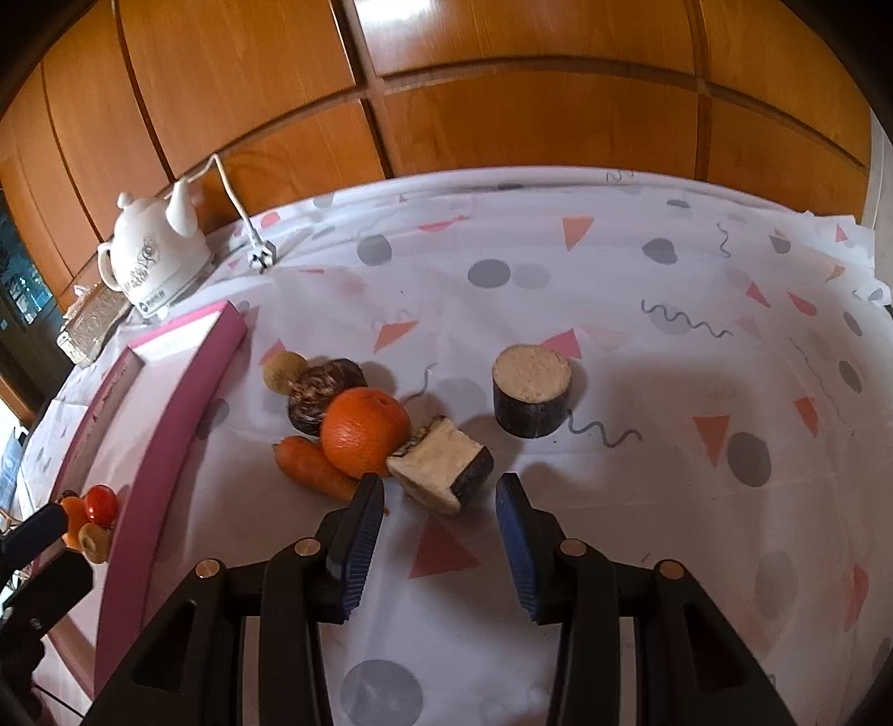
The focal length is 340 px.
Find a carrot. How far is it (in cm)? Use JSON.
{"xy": [302, 459], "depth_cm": 13.9}
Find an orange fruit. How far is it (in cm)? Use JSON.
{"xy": [364, 424], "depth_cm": 13.0}
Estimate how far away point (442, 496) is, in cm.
11.4
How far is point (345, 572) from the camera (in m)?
0.07
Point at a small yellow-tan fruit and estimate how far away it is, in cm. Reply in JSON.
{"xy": [283, 369], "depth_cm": 17.9}
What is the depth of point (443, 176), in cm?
33.0
